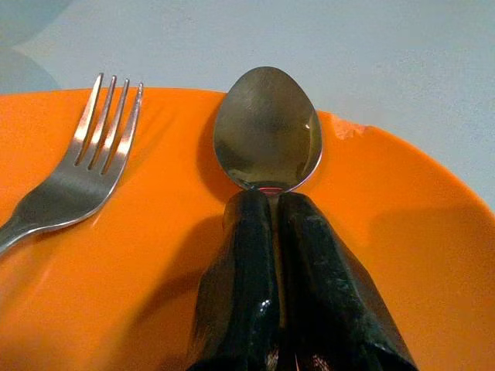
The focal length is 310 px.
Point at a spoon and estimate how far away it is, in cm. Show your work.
Position in the image: (267, 127)
Opposite edges: (226, 93), (308, 175)
Size in pixels = √((308 - 226)² + (175 - 93)²) = 116 px
True size ≈ 4.5 cm
Depth = focal length · true size / size in pixels = 310 · 4.5 / 116 = 12.0 cm
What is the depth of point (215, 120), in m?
0.120
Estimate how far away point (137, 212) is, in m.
0.112
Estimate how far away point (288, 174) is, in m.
0.111
